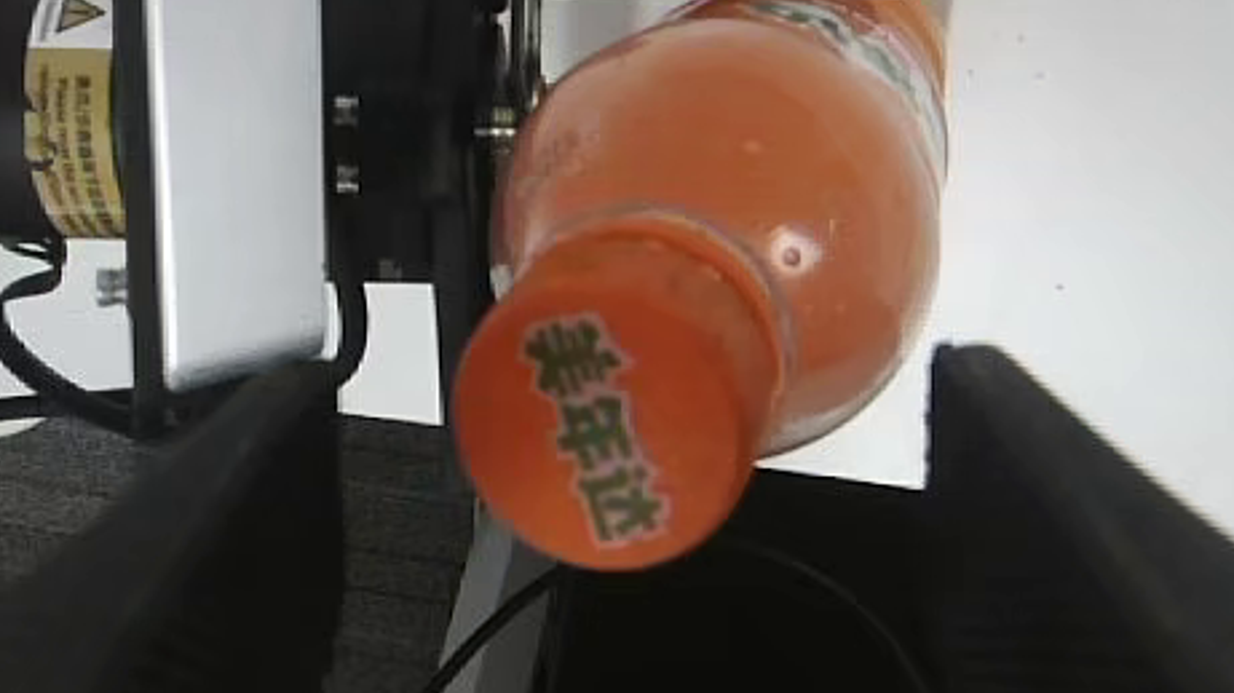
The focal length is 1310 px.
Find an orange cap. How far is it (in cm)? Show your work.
Location: (617, 391)
Edges: (512, 524), (735, 268)
Size in pixels = sqrt((735 - 512)^2 + (524 - 268)^2) = 340 px
Real size: about 3.4 cm
Distance = focal length * real size / size in pixels = 1310 * 3.4 / 340 = 13.1 cm
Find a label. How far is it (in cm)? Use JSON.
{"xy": [68, 60], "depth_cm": 24.7}
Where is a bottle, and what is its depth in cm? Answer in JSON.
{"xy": [716, 207], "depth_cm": 14.9}
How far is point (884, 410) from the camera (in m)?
0.36
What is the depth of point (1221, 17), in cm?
32.1
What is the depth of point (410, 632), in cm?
139.4
